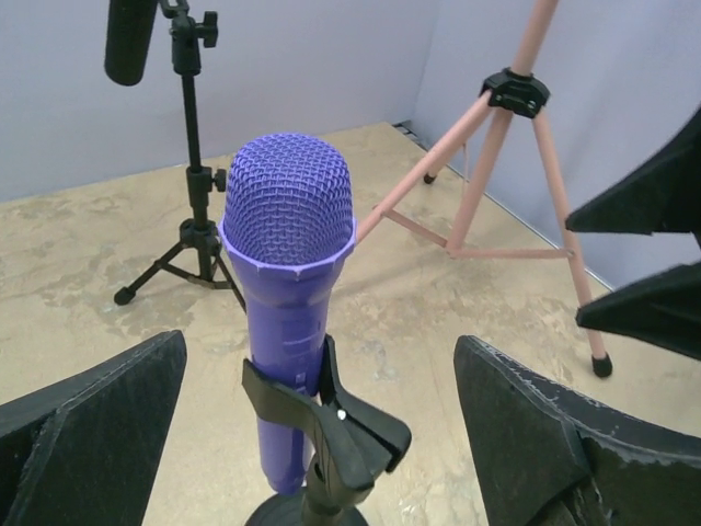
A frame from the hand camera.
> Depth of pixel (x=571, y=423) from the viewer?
Estimated at 79 mm.
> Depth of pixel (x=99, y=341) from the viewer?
Estimated at 472 mm.
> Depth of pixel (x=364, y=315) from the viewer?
Estimated at 549 mm.
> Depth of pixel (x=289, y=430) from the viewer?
Estimated at 240 mm.
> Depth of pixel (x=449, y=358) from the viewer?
Estimated at 521 mm.
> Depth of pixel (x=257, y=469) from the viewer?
Estimated at 404 mm.
